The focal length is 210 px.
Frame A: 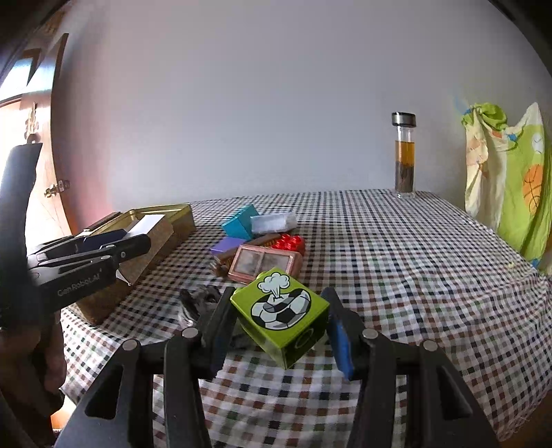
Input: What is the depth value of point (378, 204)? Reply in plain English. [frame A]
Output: Point (378, 204) sits about 42.3cm away.
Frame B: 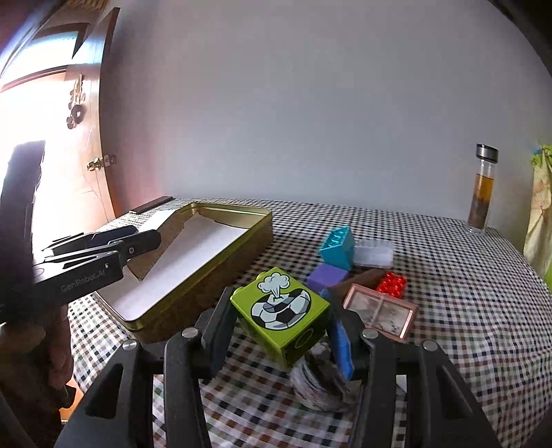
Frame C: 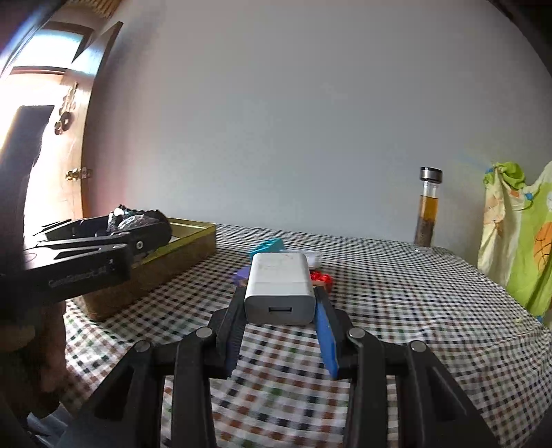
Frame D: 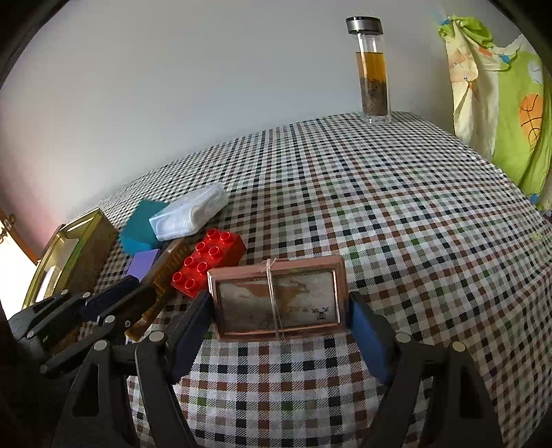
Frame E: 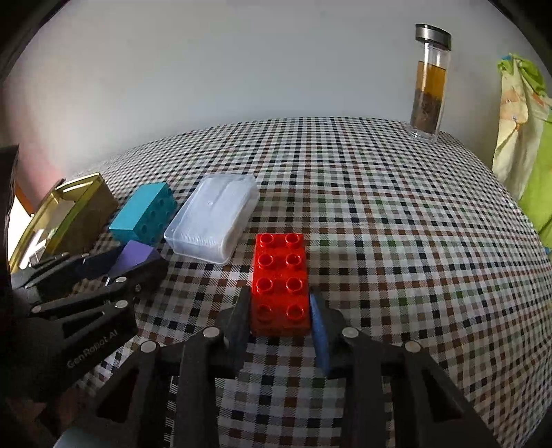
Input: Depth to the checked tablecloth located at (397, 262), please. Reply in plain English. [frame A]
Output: It's about 23.0cm away.
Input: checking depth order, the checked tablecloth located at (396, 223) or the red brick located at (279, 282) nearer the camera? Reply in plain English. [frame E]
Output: The red brick is in front.
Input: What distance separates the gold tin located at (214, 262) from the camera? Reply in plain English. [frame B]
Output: It's roughly 22.5cm from the lens.
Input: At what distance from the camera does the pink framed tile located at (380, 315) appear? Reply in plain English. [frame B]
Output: Close to 16.9cm.
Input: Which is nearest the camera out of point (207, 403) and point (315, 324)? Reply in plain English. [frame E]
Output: Pretty sure it's point (207, 403).
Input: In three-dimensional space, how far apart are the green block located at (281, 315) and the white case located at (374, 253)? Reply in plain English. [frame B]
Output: 19.5cm or so.
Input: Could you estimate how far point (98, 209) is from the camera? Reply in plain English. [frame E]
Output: It's about 18.4cm away.
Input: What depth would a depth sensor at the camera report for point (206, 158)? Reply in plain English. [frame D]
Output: I'd estimate 35.5cm.
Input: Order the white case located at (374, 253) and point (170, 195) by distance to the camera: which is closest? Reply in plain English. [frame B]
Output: The closer one is the white case located at (374, 253).
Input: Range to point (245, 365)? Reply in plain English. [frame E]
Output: Point (245, 365) sits about 10.2cm away.
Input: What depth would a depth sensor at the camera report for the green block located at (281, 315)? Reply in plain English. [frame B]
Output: Looks like 8.7cm.
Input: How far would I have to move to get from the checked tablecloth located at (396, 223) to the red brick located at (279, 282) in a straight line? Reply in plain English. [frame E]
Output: Just about 11.5cm.
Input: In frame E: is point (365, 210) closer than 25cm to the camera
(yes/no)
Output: yes
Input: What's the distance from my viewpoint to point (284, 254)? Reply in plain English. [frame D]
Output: 16.6cm.
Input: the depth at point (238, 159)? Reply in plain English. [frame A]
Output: 54.8cm, roughly.
